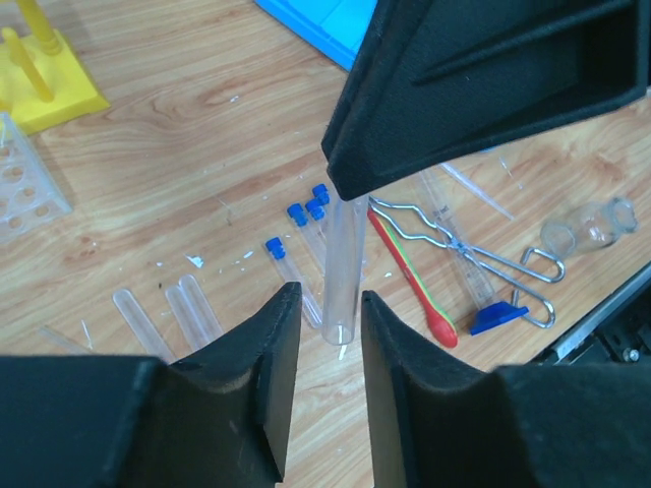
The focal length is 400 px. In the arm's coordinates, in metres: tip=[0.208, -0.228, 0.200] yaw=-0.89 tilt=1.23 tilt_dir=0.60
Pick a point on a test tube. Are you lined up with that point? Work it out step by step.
Test tube: at (347, 221)
Going straight down, the gripper lands at: (329, 296)
Gap right in the image ≈ 0.001 m
Gap up in the image ≈ 0.022 m
Image right, in the arm's axes = (cos(yaw), sin(yaw)) = (cos(-0.89), sin(-0.89)) = (0.629, -0.777)
Image up, in the arm's axes = (-sin(yaw), cos(yaw)) = (0.777, 0.629)
Move = gap right × image right + gap up × image up = 0.001 × (0.629, -0.777) + 0.022 × (0.777, 0.629) = (0.018, 0.013) m
Goal = tip + move = (0.208, -0.228) + (0.018, 0.013) = (0.226, -0.215) m
Distance to move = √(0.018² + 0.013²) = 0.022 m
Lined up (within 0.02 m)? 0.022 ≥ 0.02, so no
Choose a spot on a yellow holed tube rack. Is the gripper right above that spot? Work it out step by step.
Yellow holed tube rack: at (48, 88)
Going straight down, the gripper lands at: (329, 296)
Gap right in the image ≈ -0.195 m
Gap up in the image ≈ 0.181 m
Image right, in the arm's axes = (cos(yaw), sin(yaw)) = (cos(-0.89), sin(-0.89)) = (0.629, -0.777)
Image up, in the arm's axes = (-sin(yaw), cos(yaw)) = (0.777, 0.629)
Move = gap right × image right + gap up × image up = -0.195 × (0.629, -0.777) + 0.181 × (0.777, 0.629) = (0.018, 0.265) m
Goal = tip + move = (0.208, -0.228) + (0.018, 0.265) = (0.226, 0.037) m
Distance to move = √(0.018² + 0.265²) = 0.266 m
Lined up (within 0.02 m)? 0.266 ≥ 0.02, so no
